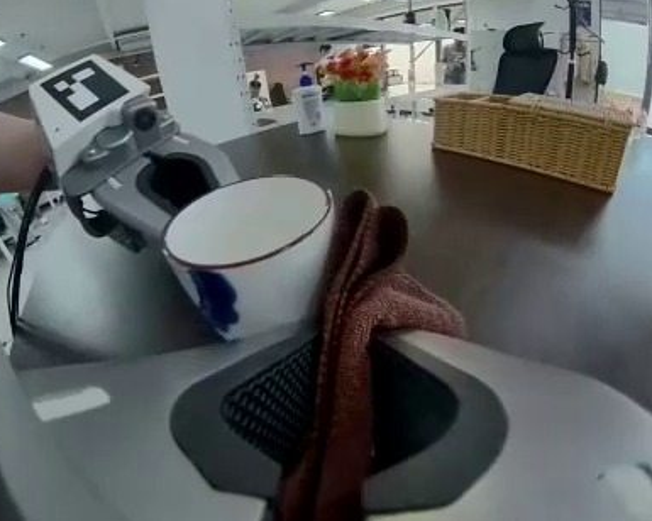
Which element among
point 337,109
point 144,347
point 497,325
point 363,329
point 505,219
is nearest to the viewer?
point 363,329

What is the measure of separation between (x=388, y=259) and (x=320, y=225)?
0.031 metres

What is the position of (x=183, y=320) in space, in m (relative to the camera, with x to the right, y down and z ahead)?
(-0.110, 0.050, 0.193)

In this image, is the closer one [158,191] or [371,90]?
[158,191]

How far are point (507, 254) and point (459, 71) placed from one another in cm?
242.6

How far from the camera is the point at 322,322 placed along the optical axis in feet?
0.357

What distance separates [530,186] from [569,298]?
7.52 inches

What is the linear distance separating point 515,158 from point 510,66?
1259 mm

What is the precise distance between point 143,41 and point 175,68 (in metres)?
4.940

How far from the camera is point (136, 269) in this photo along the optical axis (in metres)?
0.249

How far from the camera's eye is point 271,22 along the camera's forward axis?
2.170 feet

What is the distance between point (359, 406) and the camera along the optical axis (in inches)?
3.95

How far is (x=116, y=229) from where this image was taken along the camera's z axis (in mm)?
189

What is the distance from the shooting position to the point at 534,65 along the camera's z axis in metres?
0.738

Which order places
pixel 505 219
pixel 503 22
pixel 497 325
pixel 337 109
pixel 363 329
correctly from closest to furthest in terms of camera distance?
pixel 363 329, pixel 497 325, pixel 505 219, pixel 337 109, pixel 503 22

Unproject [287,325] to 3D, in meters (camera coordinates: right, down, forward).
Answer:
(-0.016, 0.027, 0.108)

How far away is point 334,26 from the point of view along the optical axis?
812mm

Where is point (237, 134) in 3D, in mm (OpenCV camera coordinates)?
(-319, -427, 801)

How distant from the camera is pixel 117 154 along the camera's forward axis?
5.78 inches

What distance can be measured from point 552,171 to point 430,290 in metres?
0.288

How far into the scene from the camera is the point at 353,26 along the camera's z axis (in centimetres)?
86.2

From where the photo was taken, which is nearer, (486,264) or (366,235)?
(366,235)

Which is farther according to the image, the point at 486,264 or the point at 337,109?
the point at 337,109
